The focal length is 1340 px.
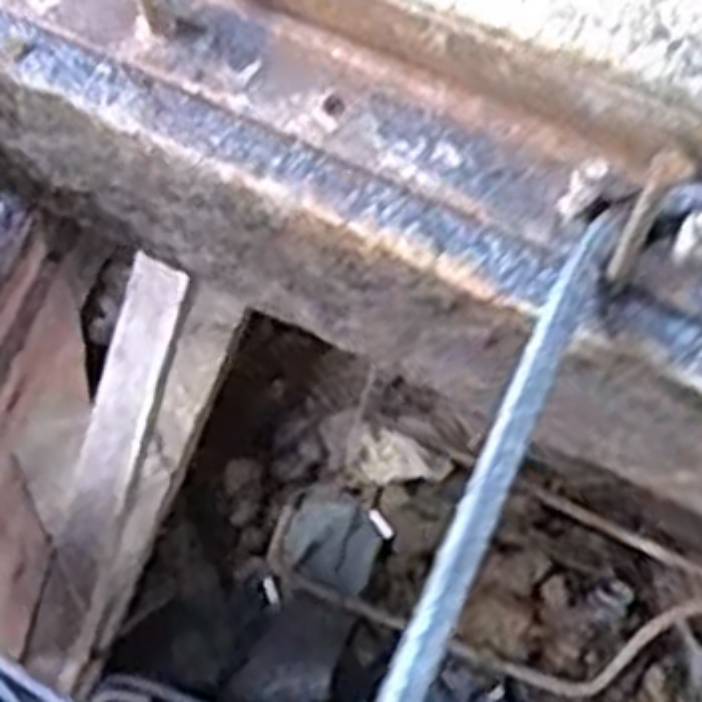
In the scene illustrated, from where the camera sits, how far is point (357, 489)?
4.158 feet

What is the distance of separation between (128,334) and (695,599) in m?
0.585

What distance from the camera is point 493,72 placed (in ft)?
1.251

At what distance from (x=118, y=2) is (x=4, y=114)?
60mm

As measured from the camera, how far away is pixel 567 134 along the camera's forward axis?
39.9 centimetres

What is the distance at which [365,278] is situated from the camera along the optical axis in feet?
1.388

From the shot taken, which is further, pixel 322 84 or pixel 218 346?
pixel 218 346

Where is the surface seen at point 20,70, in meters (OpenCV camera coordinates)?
(-0.104, -0.088, 0.415)

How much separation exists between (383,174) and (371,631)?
0.859 meters

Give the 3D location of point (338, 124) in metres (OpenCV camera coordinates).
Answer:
(-0.004, -0.068, 0.402)

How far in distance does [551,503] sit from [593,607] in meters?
0.096

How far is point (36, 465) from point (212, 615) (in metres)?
0.204

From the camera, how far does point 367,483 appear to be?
4.156 feet

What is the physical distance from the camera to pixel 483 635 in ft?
4.003

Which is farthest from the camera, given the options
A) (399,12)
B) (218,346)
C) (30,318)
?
(218,346)

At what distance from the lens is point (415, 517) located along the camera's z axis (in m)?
1.259

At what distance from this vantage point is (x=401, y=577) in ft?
4.059

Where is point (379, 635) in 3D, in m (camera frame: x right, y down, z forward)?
(0.024, 0.239, 1.205)

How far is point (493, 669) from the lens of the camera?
121.5 centimetres

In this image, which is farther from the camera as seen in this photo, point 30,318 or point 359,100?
point 30,318

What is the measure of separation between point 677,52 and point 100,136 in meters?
0.181

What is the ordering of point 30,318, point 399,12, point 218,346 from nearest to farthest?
point 399,12 → point 30,318 → point 218,346

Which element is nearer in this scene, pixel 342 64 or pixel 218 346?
pixel 342 64
